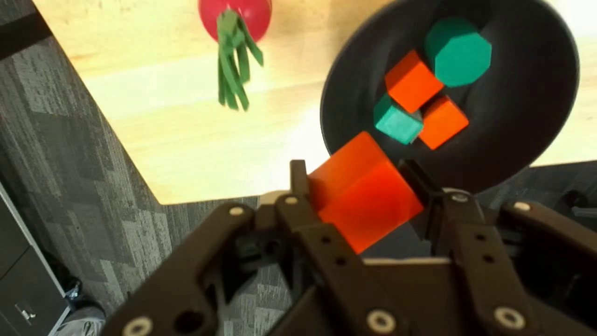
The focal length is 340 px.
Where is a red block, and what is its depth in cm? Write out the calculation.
Position in the image: (373, 208)
Opposite edges: (331, 157), (388, 233)
Apparent span = √((388 - 331)² + (233 - 157)²) = 95 px
Actual span ≈ 4.3 cm
Depth = focal length × actual span / apparent span = 340 × 4.3 / 95 = 15.4 cm
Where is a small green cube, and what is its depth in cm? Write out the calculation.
Position in the image: (399, 123)
Opposite edges: (374, 107), (419, 133)
Apparent span = √((419 - 374)² + (133 - 107)²) = 52 px
Actual span ≈ 4.3 cm
Depth = focal length × actual span / apparent span = 340 × 4.3 / 52 = 28.1 cm
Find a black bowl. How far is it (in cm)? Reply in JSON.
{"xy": [522, 107], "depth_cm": 26.3}
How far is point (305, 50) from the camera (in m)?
0.289
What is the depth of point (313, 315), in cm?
7.7
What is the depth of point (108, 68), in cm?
31.7
